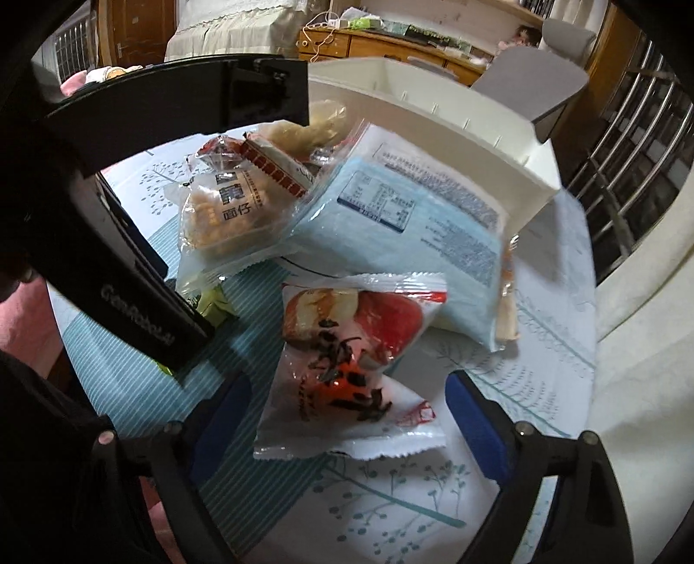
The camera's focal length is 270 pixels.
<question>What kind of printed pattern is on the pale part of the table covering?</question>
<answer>Leafy branches or plants</answer>
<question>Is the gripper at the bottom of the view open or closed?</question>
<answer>Open</answer>
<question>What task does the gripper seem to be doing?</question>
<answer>Picking up packaged items from a table</answer>
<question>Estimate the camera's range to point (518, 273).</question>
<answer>23.8 centimeters</answer>
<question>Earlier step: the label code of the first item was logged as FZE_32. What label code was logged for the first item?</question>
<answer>FZE_32</answer>
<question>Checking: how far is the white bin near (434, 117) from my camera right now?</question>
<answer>21.1 centimeters</answer>
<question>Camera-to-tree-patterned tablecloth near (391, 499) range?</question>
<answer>13.5 centimeters</answer>
